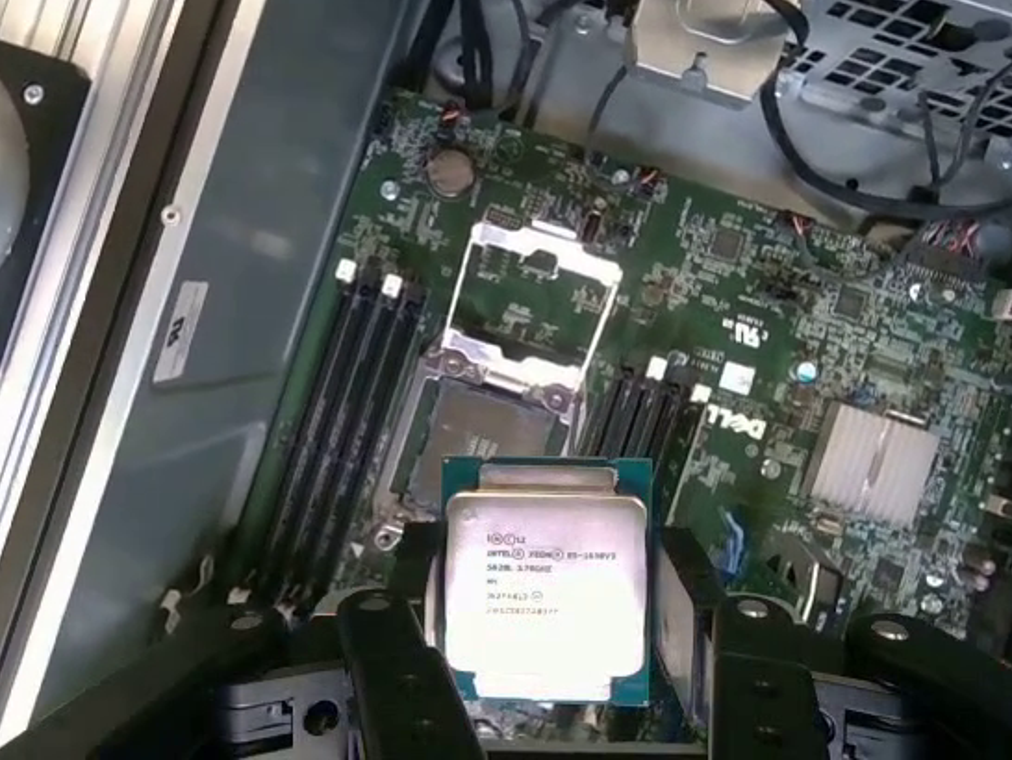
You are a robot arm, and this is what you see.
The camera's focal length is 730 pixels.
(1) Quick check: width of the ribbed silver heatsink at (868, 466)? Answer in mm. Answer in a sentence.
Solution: The ribbed silver heatsink at (868, 466) is approximately 46 millimeters in width.
